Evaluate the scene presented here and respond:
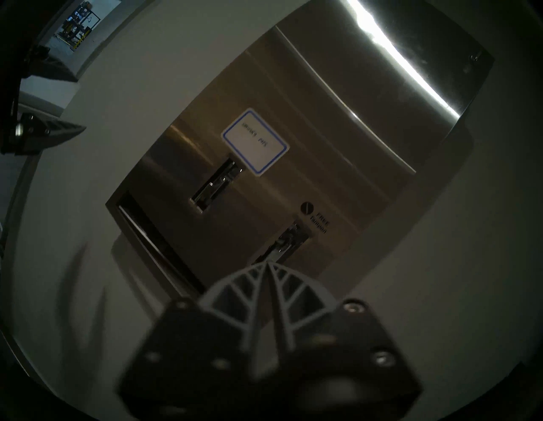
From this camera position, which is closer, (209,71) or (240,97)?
(240,97)

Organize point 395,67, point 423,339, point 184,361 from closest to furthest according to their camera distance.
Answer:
point 184,361
point 395,67
point 423,339

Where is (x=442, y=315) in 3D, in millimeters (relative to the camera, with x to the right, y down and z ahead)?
(327, 201, 322)

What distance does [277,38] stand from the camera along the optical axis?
0.932 feet

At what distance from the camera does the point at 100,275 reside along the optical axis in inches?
14.59

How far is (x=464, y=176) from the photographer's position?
1.094ft

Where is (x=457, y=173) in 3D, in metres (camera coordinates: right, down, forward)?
(0.358, -0.066, 0.334)

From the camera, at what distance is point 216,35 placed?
33.7 cm

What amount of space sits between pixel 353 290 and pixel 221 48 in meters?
0.493

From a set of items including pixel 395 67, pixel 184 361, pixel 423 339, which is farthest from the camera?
pixel 423 339

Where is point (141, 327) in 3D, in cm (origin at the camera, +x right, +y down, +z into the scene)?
(-25.2, 23.6, 36.8)

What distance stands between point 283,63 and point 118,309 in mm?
535

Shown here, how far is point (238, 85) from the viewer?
0.953ft

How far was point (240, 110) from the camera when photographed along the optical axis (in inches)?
11.42

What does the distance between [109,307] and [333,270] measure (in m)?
0.450

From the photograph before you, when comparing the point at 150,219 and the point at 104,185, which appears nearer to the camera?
the point at 150,219

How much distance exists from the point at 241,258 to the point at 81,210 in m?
0.361

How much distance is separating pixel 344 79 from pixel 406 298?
0.385m

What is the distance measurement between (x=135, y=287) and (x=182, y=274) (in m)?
0.148

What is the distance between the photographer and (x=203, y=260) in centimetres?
30.5

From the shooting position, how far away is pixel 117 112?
0.360 m

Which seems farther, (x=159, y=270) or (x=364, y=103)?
(x=159, y=270)

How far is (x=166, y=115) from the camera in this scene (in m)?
0.353
